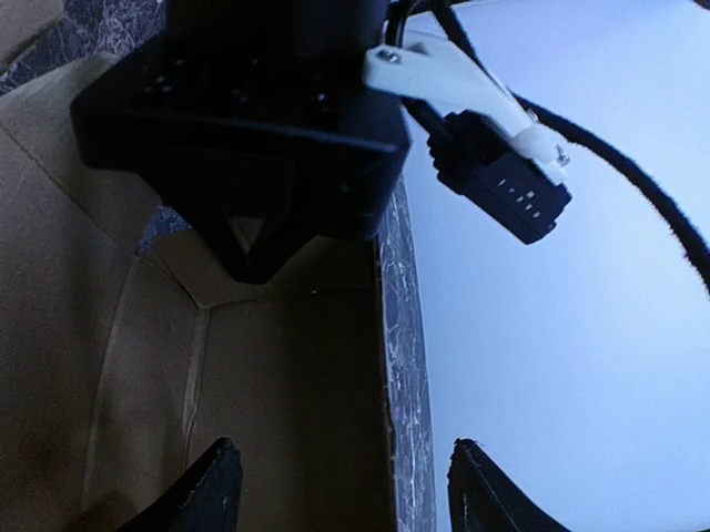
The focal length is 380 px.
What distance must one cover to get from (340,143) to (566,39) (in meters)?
0.770

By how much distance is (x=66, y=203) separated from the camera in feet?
0.422

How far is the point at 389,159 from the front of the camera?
0.212 ft

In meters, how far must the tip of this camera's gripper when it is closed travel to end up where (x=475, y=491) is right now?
0.036

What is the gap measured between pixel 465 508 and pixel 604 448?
71.2 cm

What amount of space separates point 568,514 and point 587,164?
26.91 inches

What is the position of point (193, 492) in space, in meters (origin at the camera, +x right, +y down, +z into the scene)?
(-0.031, 0.047, 0.065)

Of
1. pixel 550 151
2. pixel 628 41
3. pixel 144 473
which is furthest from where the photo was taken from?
pixel 628 41

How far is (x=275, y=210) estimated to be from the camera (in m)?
0.070

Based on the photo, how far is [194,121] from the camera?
0.057m

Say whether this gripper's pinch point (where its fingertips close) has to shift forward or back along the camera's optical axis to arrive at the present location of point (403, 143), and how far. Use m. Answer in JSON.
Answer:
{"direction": "back", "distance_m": 0.029}

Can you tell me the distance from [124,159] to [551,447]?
76.9 cm

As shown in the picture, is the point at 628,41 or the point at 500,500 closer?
the point at 500,500

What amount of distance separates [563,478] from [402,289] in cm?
50.6

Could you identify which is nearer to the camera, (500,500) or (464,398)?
(500,500)

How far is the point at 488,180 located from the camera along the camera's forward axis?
105mm

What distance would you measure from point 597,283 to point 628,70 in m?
0.411

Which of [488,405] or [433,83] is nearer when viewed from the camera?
[433,83]

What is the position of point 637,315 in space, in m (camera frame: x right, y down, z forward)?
(0.514, 0.084, 0.528)

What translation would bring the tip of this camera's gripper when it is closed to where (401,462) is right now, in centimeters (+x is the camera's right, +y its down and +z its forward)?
(7.7, 21.7, 37.9)

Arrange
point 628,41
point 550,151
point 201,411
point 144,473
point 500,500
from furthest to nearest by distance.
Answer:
point 628,41
point 201,411
point 144,473
point 550,151
point 500,500

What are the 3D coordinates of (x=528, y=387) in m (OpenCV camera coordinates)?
(0.331, 0.216, 0.607)

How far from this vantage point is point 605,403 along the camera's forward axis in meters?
0.550

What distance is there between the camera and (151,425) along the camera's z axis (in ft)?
0.511

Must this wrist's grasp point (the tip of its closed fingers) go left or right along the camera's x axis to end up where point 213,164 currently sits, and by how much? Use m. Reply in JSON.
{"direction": "left", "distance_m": 0.023}

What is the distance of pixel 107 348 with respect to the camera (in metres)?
0.141

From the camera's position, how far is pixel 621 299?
540 mm
